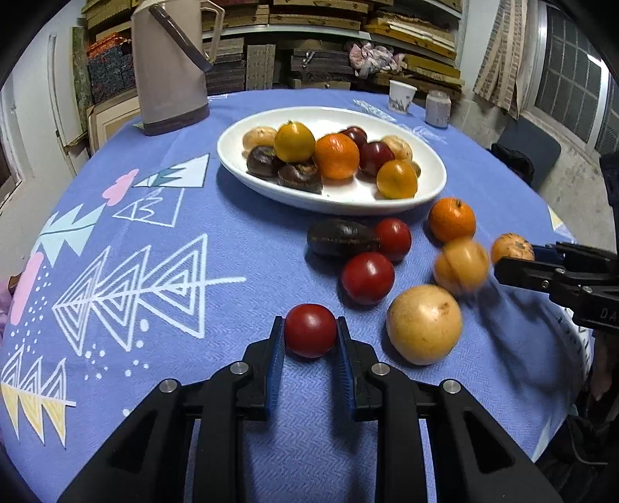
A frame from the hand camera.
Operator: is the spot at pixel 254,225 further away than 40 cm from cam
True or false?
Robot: False
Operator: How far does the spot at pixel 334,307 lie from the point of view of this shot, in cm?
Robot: 14.5
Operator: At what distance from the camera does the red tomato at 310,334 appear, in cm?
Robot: 10.8
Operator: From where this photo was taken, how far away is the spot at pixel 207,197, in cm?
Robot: 21.1
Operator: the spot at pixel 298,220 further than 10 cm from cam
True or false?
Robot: True
